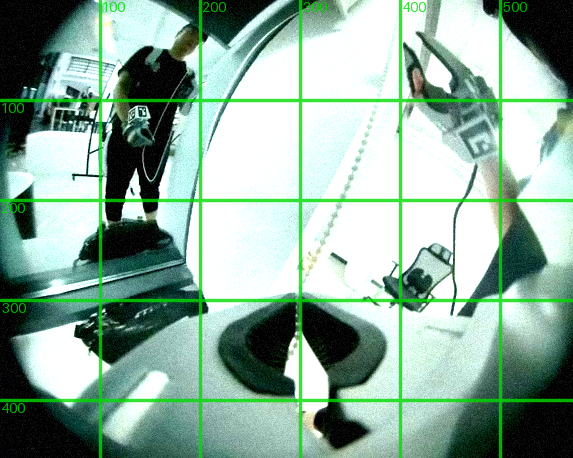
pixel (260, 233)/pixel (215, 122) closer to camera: Pixel (260, 233)
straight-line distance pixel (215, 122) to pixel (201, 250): 379 millimetres
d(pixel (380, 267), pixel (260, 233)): 2740 millimetres
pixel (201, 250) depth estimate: 355 millimetres
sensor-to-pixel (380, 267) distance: 2198 millimetres
